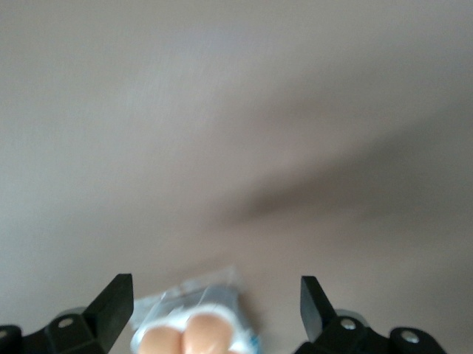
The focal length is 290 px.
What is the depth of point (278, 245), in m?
0.253
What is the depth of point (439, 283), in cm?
24.6
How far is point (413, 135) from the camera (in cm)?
21.6
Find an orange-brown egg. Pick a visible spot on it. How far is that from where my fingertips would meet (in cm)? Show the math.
Where the fingertips would meet: pixel (219, 282), depth ~ 16.4 cm
Orange-brown egg: pixel (208, 335), depth ~ 23.9 cm
Ahead = object depth - fingertip depth = 23.9 - 16.4 = 7.5 cm
Right of the fingertips ~ -1.5 cm
Down from the fingertips ~ 7.2 cm
Straight-line distance = sqrt(ahead**2 + right**2 + down**2) = sqrt(7.5**2 + (-1.5)**2 + 7.2**2) = 10.5 cm
